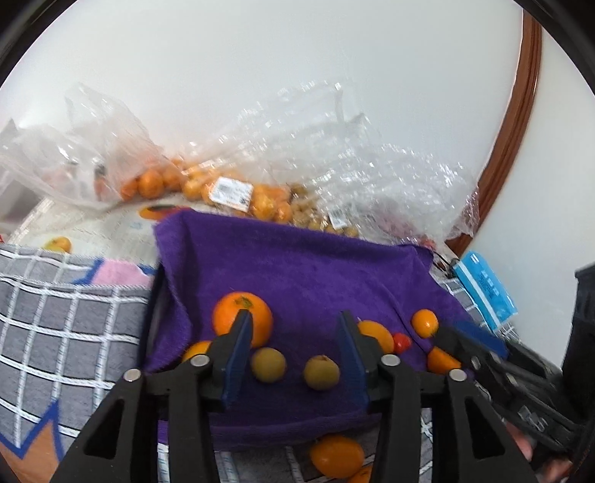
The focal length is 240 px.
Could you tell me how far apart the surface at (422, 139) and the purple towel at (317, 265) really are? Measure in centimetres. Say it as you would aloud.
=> thirty-nine centimetres
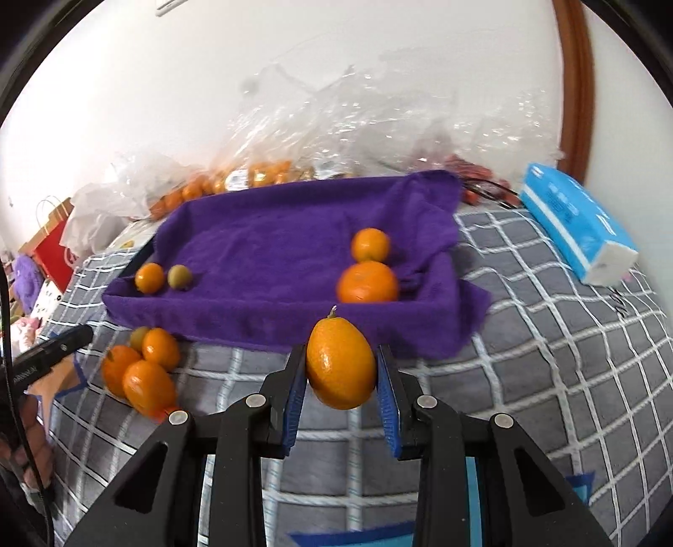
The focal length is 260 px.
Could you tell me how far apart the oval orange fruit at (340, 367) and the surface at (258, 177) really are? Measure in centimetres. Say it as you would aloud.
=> thirty-six centimetres
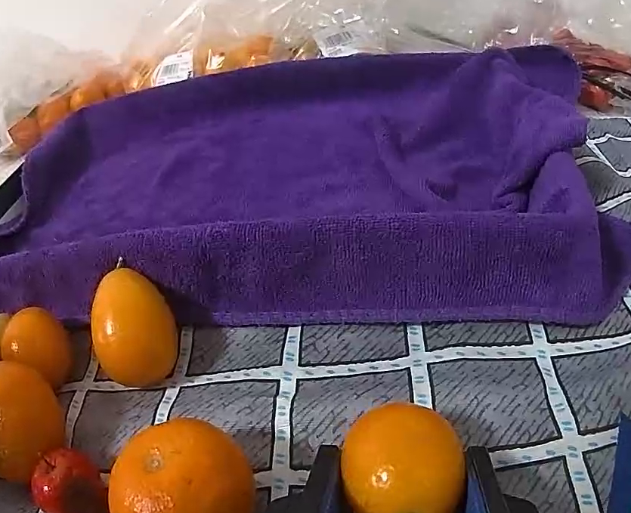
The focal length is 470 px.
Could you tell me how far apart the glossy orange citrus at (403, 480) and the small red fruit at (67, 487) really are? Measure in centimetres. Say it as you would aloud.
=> ten centimetres
